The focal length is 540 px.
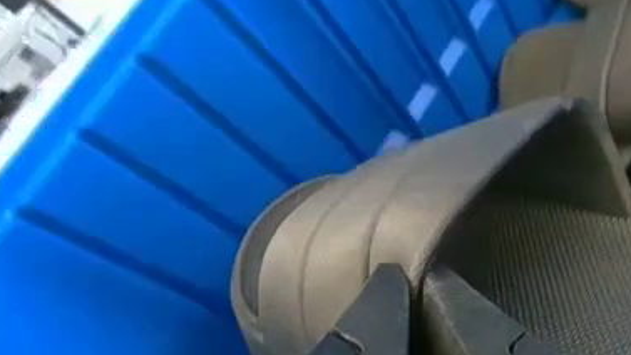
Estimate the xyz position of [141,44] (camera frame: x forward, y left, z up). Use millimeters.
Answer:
(192, 59, 45)

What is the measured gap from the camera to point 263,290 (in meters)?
0.15

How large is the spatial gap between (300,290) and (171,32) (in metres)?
0.11

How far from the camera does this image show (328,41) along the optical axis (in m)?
0.24

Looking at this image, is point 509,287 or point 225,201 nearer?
point 509,287

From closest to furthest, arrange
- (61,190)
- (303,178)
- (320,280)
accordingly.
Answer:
(320,280)
(61,190)
(303,178)

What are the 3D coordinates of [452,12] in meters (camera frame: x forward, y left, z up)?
(0.284, -0.073, 0.087)

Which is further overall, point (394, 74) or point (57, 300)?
point (394, 74)

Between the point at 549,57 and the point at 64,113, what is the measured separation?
0.23 m

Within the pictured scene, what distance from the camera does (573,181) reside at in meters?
0.16

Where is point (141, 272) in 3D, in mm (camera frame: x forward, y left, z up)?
(207, 64, -35)

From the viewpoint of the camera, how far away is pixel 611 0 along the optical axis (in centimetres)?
25.7

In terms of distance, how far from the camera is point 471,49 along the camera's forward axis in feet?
0.98

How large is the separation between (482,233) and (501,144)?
0.05 meters

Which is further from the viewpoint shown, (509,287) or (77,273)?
(77,273)

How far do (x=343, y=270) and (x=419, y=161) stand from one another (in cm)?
3.2

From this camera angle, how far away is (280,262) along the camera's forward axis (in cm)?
14.5

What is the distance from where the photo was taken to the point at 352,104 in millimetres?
255

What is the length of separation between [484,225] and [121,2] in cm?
14.7

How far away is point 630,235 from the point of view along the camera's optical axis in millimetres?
159

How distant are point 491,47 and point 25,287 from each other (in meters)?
0.26

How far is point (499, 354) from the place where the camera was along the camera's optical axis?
0.213 ft

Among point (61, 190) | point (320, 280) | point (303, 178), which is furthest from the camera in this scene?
point (303, 178)
